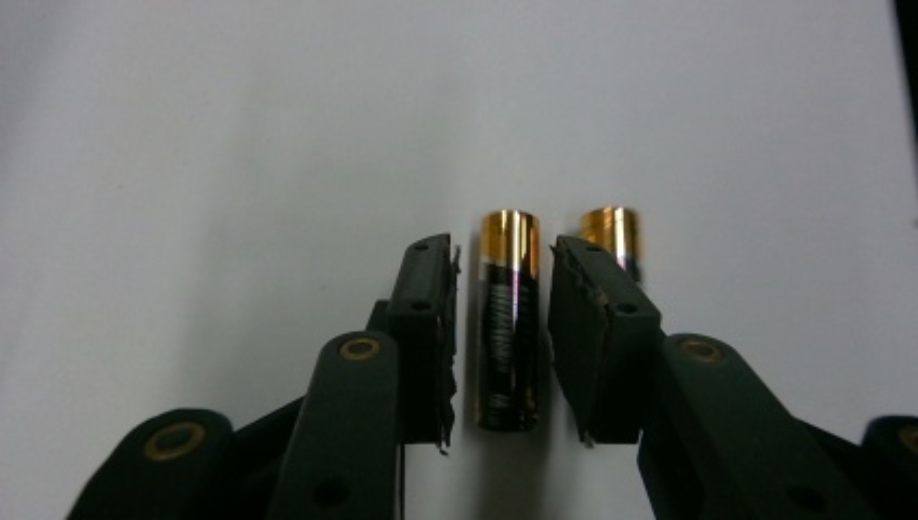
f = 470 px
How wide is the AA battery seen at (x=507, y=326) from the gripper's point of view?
1.1 centimetres
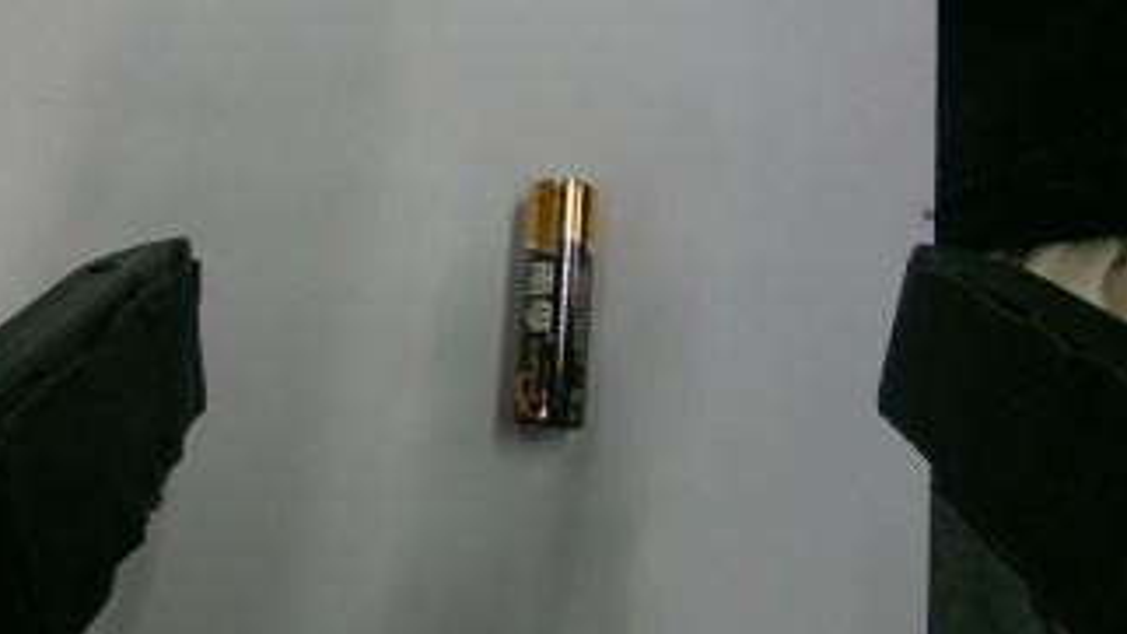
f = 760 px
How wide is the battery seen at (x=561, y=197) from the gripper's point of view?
1.3 centimetres
